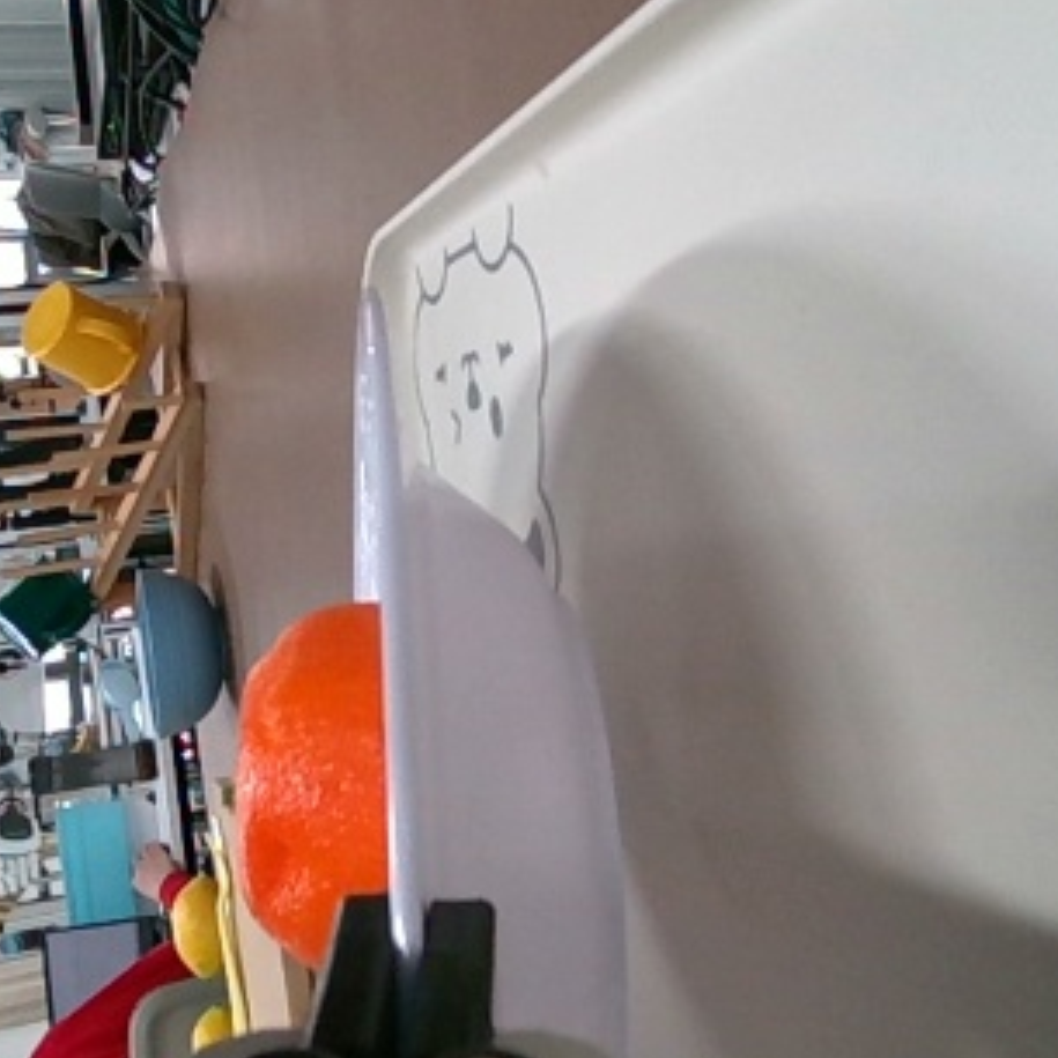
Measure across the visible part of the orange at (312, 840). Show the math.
Actual span ≈ 6.5 cm
Edge pixels: (312, 612), (312, 966)
Span in the image = 966 − 612 = 354 px
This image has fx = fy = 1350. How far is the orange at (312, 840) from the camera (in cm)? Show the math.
Depth = focal length × actual span / span in the image = 1350 × 6.5 / 354 = 24.8 cm
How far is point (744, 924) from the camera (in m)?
0.24
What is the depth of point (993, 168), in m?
0.16
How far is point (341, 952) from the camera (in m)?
0.14
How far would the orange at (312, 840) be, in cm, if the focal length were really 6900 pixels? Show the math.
Depth = focal length × actual span / span in the image = 6900 × 6.5 / 354 = 126.7 cm
